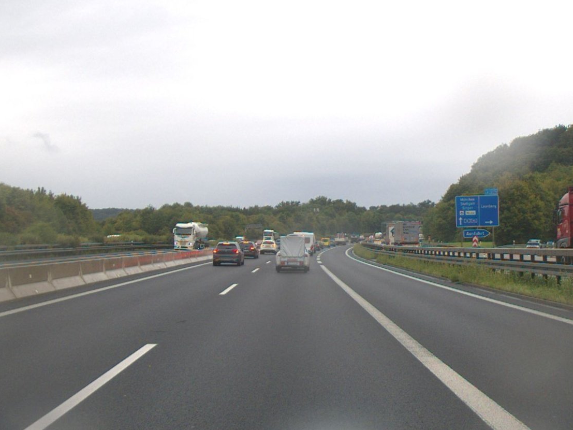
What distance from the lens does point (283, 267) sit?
42443mm

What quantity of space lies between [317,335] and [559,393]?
5770 mm

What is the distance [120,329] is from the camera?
48.9 feet

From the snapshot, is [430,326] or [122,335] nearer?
[122,335]

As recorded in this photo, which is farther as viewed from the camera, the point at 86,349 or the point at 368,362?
the point at 86,349

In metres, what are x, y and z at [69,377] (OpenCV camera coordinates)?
(-2.44, 1.75, 9.47)

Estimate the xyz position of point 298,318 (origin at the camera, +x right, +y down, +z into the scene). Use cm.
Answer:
(24, 195, 1645)

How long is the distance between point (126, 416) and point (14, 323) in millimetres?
9188

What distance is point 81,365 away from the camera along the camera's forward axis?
10.4 meters

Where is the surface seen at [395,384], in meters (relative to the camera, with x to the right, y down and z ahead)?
(1.19, 1.76, 9.02)

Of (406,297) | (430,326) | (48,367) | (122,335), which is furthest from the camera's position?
(406,297)

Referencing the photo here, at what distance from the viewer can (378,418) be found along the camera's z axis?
7328 millimetres

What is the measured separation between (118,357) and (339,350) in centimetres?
310

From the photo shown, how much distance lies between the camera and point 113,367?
406 inches

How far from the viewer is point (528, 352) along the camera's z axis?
38.5 ft

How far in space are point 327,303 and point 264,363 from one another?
10035mm

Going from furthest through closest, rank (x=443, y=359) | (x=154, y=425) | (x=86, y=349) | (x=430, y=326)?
(x=430, y=326), (x=86, y=349), (x=443, y=359), (x=154, y=425)

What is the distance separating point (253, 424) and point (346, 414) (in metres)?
0.84

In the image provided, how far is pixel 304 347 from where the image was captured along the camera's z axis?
1215 cm

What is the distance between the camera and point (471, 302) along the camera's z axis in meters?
21.7

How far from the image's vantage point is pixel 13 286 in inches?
839

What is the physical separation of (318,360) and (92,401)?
351 centimetres
